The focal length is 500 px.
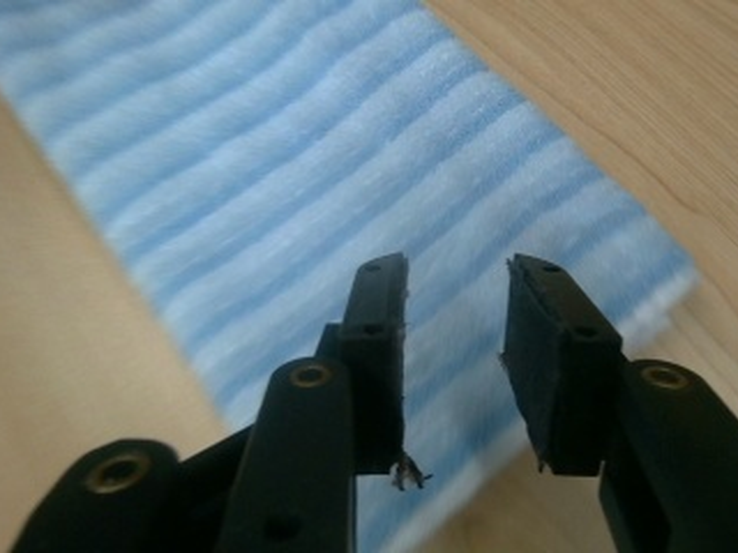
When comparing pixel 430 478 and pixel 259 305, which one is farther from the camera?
pixel 259 305

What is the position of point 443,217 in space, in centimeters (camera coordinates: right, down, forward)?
(2.7, -2.1, 17.8)

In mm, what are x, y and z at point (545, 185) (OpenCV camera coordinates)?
(64, -33, 177)

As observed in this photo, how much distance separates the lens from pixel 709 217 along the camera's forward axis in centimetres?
16.9

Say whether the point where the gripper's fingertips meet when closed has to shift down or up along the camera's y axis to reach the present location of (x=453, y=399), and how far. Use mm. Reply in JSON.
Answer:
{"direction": "down", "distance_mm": 33}

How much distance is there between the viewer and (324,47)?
0.20m

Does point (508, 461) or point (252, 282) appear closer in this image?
point (508, 461)

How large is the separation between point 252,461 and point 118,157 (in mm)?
174

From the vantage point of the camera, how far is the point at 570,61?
0.19 metres

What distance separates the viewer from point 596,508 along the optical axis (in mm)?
145

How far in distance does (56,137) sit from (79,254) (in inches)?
2.02

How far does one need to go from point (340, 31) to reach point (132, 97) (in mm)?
87

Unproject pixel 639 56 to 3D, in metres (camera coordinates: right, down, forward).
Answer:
(0.108, -0.088, 0.191)

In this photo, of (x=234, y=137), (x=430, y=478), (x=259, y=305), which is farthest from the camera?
(x=234, y=137)

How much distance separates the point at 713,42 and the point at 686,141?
0.05m

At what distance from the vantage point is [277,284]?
6.92 inches

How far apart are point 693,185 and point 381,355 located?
0.16 metres

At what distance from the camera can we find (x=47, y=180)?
0.642 ft

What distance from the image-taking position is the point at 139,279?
0.593 ft

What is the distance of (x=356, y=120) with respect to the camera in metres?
0.19

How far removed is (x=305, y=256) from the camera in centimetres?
17.8

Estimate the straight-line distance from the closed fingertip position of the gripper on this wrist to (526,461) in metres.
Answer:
0.07

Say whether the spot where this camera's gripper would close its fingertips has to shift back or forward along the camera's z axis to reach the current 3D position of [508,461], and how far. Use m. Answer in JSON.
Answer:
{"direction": "forward", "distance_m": 0.040}

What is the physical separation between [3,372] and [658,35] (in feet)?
0.89

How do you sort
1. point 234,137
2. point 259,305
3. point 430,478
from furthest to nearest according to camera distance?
point 234,137
point 259,305
point 430,478

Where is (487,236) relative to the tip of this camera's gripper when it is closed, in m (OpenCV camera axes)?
(0.024, -0.021, 0.063)

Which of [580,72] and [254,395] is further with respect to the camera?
[580,72]
